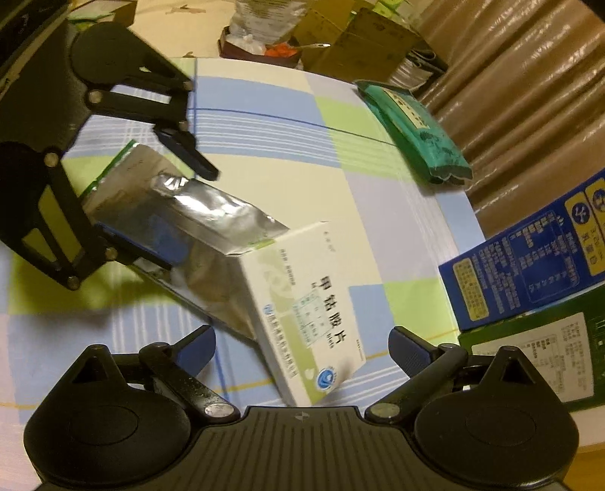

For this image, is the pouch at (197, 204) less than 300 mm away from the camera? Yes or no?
yes
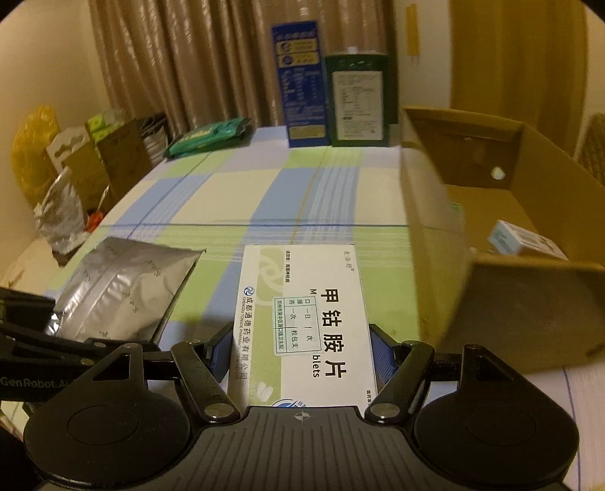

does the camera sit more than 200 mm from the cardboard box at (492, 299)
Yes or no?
no
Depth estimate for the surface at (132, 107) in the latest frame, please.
1397 mm
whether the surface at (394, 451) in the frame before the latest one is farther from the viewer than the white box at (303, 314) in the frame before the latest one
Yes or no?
no
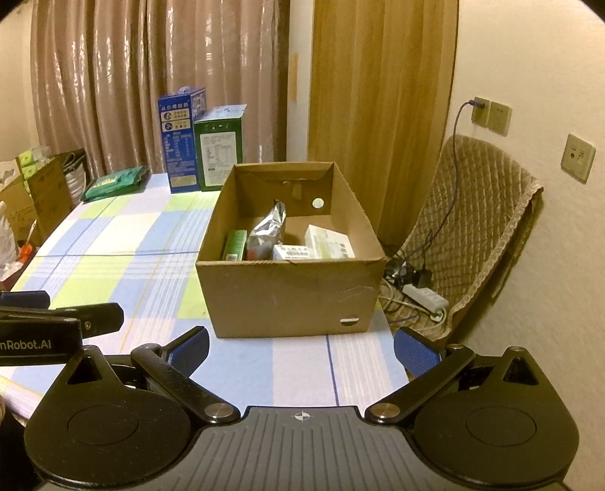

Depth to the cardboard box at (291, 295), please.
319 mm
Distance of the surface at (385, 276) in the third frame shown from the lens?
945 mm
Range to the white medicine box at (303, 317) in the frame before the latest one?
129 mm
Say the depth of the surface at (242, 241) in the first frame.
161 mm
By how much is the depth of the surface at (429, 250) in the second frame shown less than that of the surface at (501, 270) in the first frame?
34 mm
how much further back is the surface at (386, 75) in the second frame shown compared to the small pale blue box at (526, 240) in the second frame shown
219 mm
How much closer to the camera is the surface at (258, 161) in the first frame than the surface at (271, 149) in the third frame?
1306 mm
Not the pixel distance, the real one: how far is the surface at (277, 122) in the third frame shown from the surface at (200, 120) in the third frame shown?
982 mm
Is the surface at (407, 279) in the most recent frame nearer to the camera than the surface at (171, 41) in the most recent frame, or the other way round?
the surface at (407, 279) in the most recent frame
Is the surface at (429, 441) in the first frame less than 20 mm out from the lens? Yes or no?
no
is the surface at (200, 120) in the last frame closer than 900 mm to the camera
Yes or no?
yes
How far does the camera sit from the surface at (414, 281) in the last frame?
872 mm
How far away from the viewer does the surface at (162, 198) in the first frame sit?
160 mm
